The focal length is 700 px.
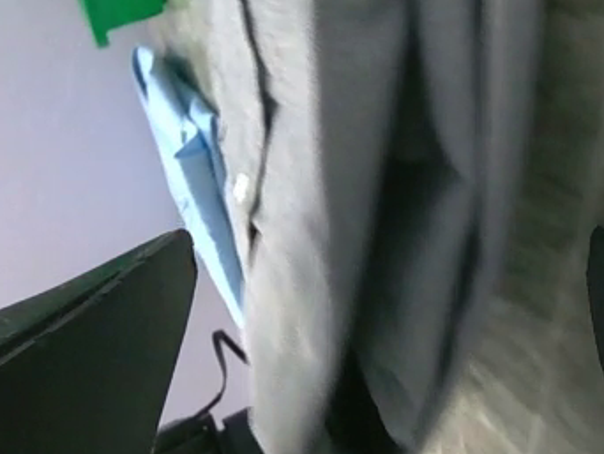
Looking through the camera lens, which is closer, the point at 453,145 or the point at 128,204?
the point at 453,145

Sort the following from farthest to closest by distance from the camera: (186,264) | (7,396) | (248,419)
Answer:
1. (248,419)
2. (186,264)
3. (7,396)

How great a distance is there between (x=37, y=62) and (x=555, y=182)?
0.69 metres

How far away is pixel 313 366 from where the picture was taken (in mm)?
152

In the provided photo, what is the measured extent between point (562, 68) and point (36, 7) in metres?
0.69

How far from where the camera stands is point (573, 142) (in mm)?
139

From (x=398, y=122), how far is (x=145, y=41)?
67.1 cm

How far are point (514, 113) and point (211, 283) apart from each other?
783 millimetres

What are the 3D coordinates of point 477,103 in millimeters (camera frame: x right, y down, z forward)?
(32, -23, 124)

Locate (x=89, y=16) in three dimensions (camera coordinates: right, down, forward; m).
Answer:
(-0.162, -0.162, 0.551)

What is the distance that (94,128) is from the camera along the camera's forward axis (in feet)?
2.54

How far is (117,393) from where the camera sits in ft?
0.39

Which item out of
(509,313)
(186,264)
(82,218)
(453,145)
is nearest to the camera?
(453,145)

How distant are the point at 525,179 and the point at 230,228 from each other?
40.5 centimetres

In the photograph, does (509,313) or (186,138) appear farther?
(186,138)

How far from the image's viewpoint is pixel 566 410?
184 millimetres

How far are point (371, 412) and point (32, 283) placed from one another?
2.331 ft

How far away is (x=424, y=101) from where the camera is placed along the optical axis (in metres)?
0.13

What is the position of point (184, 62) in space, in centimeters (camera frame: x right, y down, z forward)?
(-9.7, -13.8, 59.4)

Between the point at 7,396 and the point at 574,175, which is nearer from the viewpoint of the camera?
the point at 7,396

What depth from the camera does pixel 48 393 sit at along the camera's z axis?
0.324 ft

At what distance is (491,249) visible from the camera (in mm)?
134

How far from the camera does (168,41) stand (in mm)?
640
